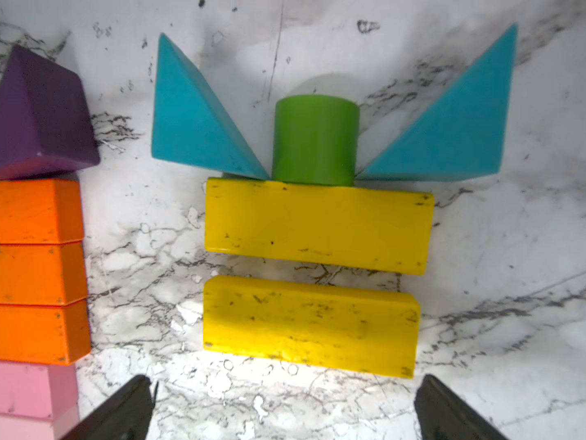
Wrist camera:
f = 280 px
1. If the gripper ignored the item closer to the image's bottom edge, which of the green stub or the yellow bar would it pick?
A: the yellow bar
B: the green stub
B
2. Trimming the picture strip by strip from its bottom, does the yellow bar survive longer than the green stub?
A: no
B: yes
A
